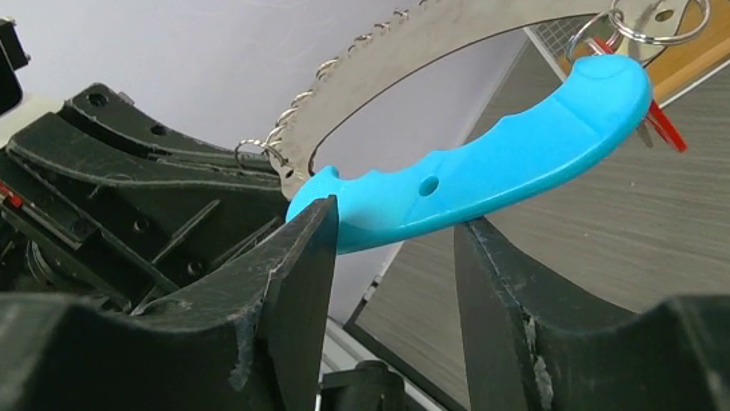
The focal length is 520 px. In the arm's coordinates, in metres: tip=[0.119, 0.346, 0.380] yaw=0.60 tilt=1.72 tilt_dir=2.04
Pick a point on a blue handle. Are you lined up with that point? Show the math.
Blue handle: at (537, 150)
Going straight down, the gripper lands at: (393, 219)
Gap right in the picture ~ 0.047 m
Gap up in the picture ~ -0.008 m, after correcting for the viewing angle (in raw pixels, the point is above the landing spot)
Picture right, in the arm's axes = (cos(yaw), sin(yaw)) = (cos(0.60), sin(0.60)) = (0.825, 0.565)
Picture up, in the arm's axes = (-sin(yaw), cos(yaw)) = (-0.565, 0.825)
Move = gap right * picture right + gap up * picture up = 0.047 * (0.825, 0.565) + (-0.008) * (-0.565, 0.825) = (0.043, 0.020) m
Target = tip + move = (0.119, 0.346) + (0.043, 0.020) = (0.162, 0.366) m
Distance to move = sqrt(0.043**2 + 0.020**2) = 0.047 m
Lined up (within 0.02 m)? 0.047 >= 0.02, so no
